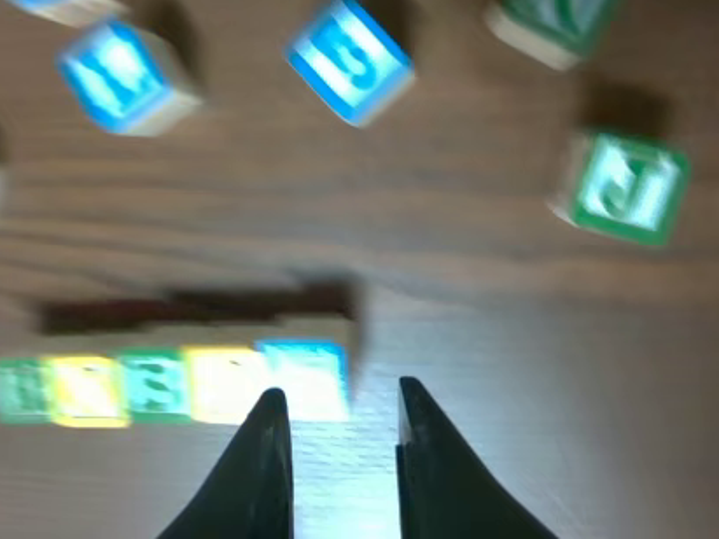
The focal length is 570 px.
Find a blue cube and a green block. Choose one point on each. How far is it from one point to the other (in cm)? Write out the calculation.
Blue cube: at (349, 58), depth ≈ 19.1 cm
Green block: at (632, 182), depth ≈ 17.9 cm
Gap across the image ≈ 9.9 cm
Depth gap = 19.1 − 17.9 = 1.2 cm
Total distance = √(gap across the image² + depth gap²) = √(9.9² + 1.2²) = 10.0 cm
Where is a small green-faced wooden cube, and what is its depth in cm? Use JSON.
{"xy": [550, 14], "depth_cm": 17.7}
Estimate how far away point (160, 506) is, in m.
0.264
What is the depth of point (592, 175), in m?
0.181
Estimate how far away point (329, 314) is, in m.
0.236
